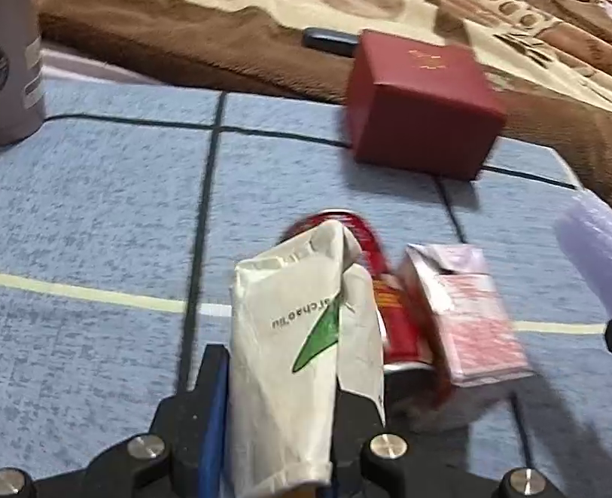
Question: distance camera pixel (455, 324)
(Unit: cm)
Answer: 17.3 cm

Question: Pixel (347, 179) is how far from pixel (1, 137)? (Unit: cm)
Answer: 24.7 cm

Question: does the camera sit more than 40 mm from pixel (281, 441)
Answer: yes

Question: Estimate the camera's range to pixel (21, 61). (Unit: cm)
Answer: 24.4 cm

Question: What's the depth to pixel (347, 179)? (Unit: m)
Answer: 0.312 m

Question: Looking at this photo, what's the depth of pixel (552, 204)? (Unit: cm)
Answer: 34.5 cm

